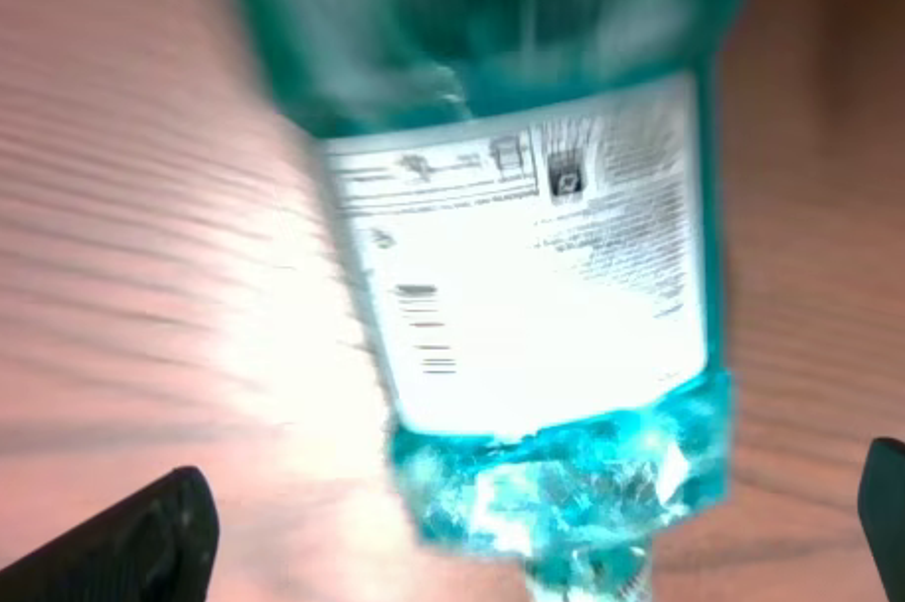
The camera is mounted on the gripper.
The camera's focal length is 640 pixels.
**Question:** Current distance from fingertips to the bottle (cm)?
**Answer:** About 6.8 centimeters

